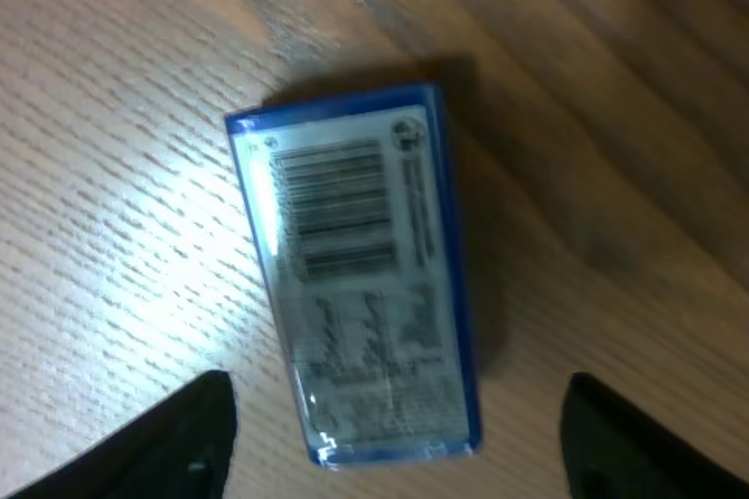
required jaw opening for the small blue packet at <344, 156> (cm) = 4
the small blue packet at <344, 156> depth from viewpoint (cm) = 9
